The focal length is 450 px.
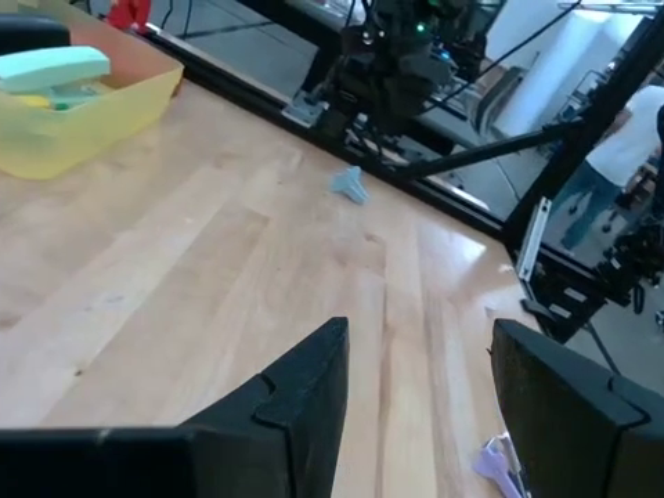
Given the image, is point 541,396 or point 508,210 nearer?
point 541,396

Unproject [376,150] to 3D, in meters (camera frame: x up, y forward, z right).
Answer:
(0.172, 0.776, 0.080)

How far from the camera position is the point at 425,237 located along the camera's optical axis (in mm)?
644

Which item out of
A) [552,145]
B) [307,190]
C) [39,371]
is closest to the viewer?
[39,371]

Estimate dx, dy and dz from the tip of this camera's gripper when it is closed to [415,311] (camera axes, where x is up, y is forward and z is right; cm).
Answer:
(-4.7, 36.4, 6.9)

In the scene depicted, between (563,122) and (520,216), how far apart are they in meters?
0.168

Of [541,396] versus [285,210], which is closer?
[541,396]

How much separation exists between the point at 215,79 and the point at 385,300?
48.5 cm

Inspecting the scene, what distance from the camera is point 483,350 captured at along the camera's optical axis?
0.468 meters

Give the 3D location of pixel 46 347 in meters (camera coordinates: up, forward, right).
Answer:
(-0.056, 0.266, -0.160)

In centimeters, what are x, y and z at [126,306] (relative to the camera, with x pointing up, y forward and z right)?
(-3.9, 31.6, -13.8)

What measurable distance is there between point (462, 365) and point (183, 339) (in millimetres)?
262

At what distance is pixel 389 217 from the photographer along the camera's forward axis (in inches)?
25.26

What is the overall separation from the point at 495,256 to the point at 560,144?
0.218 m

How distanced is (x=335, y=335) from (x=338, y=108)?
683mm

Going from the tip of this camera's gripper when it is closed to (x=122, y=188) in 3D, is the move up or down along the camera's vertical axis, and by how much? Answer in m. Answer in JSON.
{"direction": "up", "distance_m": 0.074}

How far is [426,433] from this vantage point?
336mm

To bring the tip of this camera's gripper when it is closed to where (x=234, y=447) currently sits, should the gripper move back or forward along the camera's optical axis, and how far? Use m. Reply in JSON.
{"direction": "back", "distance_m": 0.063}

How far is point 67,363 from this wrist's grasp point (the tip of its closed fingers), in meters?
0.235

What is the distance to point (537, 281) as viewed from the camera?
80.1cm

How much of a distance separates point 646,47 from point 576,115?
126mm

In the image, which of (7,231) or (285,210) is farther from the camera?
(285,210)

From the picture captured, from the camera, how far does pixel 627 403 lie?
0.060m

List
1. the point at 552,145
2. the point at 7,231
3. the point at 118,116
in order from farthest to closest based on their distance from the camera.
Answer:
the point at 552,145 > the point at 118,116 > the point at 7,231

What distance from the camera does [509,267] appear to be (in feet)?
2.298

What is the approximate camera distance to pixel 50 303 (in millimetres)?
292

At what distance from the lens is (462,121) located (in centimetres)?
120.0
